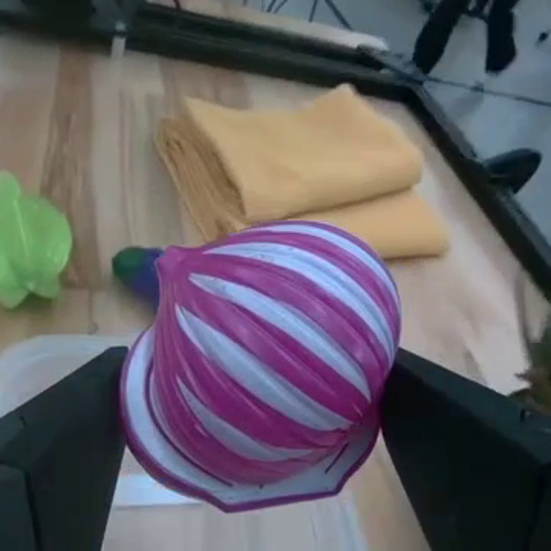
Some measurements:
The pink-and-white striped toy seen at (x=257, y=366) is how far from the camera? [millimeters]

79mm.

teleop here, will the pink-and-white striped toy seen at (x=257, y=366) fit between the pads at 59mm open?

Yes.

